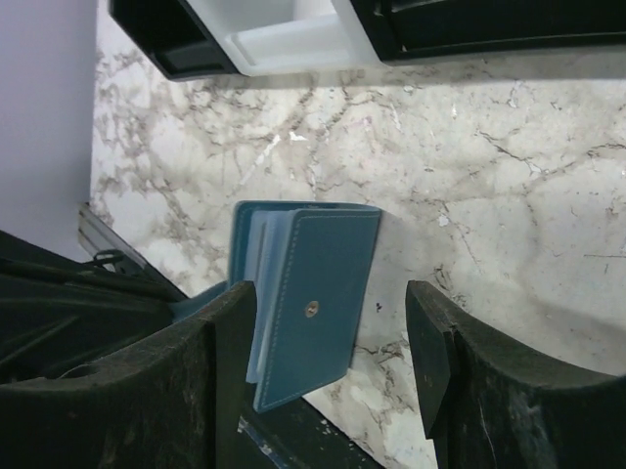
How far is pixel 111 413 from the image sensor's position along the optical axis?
0.198 feet

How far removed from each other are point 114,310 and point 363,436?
16.4 cm

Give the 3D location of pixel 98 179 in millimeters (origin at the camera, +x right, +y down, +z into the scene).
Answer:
(-314, -81, 652)

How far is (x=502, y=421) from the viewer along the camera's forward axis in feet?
0.19

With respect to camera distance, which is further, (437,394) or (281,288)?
(281,288)

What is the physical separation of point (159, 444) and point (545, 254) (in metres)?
0.16

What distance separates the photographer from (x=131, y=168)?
542mm

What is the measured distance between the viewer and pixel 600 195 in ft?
0.51

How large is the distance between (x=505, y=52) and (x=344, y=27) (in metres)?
0.07

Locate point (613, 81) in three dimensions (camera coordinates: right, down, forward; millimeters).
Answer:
(113, -58, 149)

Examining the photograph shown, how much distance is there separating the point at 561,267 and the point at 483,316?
0.143 ft

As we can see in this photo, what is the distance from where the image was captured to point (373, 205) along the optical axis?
24.3 centimetres

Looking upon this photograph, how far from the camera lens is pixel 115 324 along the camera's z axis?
18.9 cm

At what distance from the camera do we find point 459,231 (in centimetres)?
20.1

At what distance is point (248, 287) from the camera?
14.0 cm

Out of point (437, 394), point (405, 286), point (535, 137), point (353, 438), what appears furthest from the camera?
point (353, 438)

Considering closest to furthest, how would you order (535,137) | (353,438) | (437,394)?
(437,394), (535,137), (353,438)

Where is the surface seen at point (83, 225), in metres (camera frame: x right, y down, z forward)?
(-0.370, -0.015, 0.720)

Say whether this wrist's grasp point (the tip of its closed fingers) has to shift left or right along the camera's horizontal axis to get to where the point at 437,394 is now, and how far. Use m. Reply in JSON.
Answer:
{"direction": "right", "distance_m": 0.024}

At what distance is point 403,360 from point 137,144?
0.43 meters

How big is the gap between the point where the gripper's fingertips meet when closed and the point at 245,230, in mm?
80

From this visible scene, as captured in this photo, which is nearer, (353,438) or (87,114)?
(353,438)

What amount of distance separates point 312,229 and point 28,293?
4.62 inches

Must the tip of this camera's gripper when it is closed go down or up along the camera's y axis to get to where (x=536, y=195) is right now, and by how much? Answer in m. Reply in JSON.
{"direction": "up", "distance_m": 0.036}

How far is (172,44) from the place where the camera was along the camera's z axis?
13.74 inches

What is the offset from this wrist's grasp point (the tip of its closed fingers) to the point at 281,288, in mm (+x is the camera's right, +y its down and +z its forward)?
(-21, 6, 53)

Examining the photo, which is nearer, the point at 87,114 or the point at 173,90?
the point at 173,90
